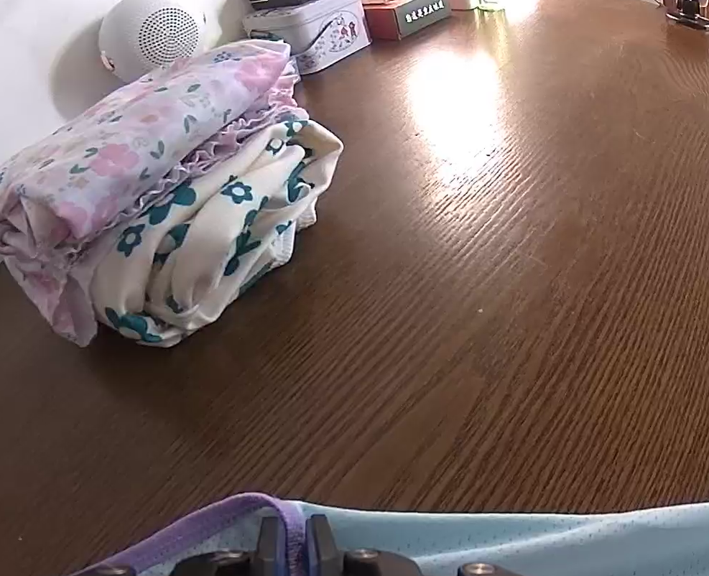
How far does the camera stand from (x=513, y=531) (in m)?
0.15

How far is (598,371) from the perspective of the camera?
0.19m

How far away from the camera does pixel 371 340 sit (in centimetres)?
22.0

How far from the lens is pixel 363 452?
0.18 meters

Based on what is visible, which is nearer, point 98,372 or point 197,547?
point 197,547

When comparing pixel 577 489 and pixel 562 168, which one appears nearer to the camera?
pixel 577 489

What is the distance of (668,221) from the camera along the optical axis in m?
0.25

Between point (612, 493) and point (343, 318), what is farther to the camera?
point (343, 318)

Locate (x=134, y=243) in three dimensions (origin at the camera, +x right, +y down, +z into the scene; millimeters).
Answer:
(-89, -21, 209)

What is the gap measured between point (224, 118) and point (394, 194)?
0.10 metres

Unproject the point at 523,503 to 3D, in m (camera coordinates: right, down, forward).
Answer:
(0.057, 0.067, 0.158)

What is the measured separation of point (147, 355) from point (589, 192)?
24.5 centimetres

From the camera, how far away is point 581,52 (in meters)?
0.43

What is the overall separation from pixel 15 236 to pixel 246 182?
0.370ft

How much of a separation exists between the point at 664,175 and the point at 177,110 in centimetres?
26.3

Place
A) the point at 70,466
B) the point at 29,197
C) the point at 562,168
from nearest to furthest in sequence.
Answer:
the point at 29,197 → the point at 70,466 → the point at 562,168

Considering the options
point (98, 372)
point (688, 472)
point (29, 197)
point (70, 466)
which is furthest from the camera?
point (98, 372)

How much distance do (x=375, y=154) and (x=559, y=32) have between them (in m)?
0.30

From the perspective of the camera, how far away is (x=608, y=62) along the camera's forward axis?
40.8 cm

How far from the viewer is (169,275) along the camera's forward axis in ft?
0.71

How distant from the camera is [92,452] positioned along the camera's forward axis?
0.671 feet

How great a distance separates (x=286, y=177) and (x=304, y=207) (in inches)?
0.95

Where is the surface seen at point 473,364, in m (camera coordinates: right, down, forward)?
(0.046, 0.028, 0.203)
